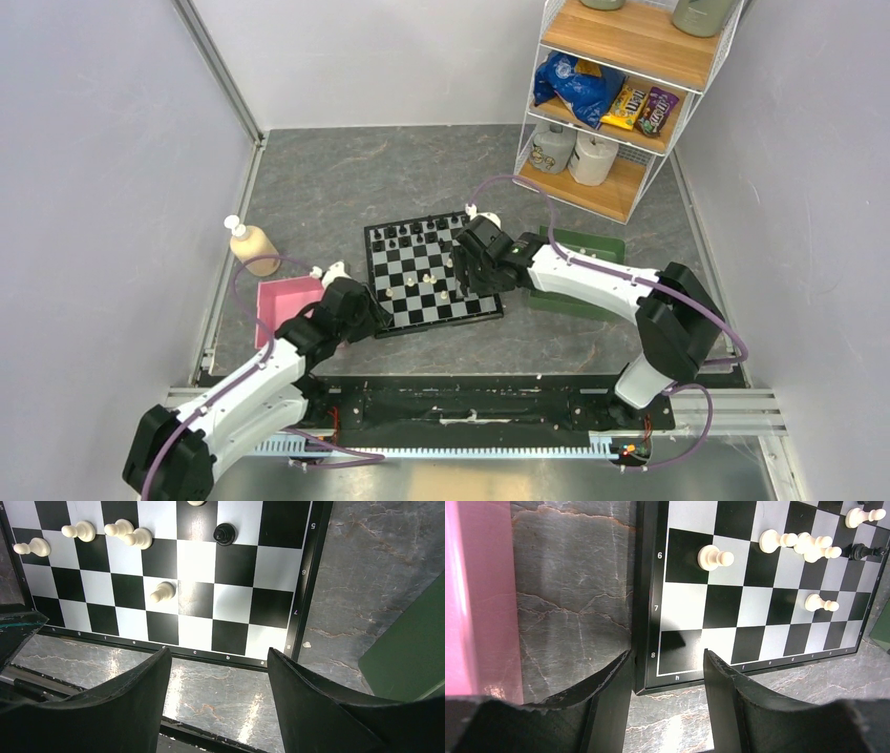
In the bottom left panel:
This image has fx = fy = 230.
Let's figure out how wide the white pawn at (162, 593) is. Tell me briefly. The white pawn at (162, 593) is roughly 0.6 inches across.
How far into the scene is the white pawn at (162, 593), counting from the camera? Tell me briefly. In this image, the depth of the white pawn at (162, 593) is roughly 7.4 inches.
